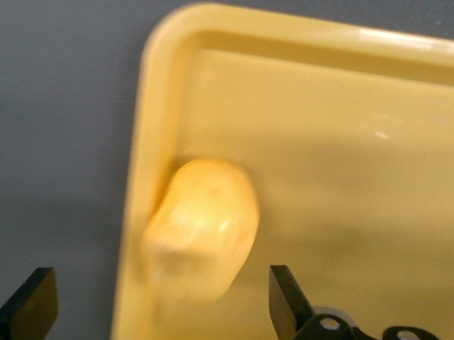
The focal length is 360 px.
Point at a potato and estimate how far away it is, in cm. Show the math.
Location: (202, 228)
Edges: (156, 211), (246, 259)
Span in the image = sqrt((246 - 156)^2 + (259 - 211)^2) = 102 px
True span: about 6.5 cm
Distance = focal length * true span / span in the image = 360 * 6.5 / 102 = 22.9 cm
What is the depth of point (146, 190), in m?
0.23
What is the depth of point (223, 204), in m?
0.23
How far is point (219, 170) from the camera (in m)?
0.24
